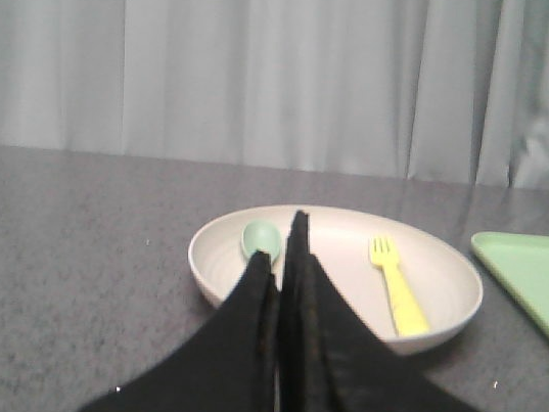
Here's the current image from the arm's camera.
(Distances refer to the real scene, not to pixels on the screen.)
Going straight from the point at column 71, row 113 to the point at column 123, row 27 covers 15.0 centimetres.
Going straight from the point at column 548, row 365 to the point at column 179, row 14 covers 60.8 centimetres.
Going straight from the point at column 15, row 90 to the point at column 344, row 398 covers 79.4 centimetres.
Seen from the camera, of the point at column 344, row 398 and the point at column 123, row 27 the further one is the point at column 123, row 27.
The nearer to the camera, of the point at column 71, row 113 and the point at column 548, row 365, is the point at column 548, row 365.
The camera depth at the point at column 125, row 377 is 29.2 centimetres.
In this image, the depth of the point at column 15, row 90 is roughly 73.3 centimetres.
